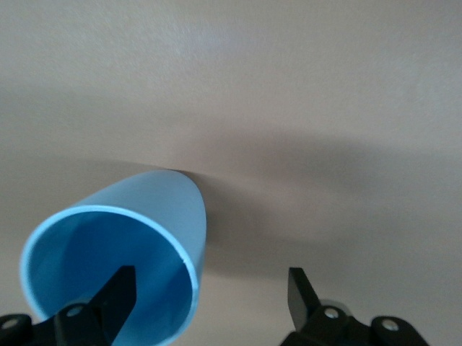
Q: How far is the light-blue cup from the tool's pointing line, up or down, in the wrist camera image? In centimetres, please. Roughly is fine. Use signs: + is down.
A: -2
Q: how far left-right is the light-blue cup relative to the hand
In centimetres, please. Roughly is fine. Positive means right.
A: -8
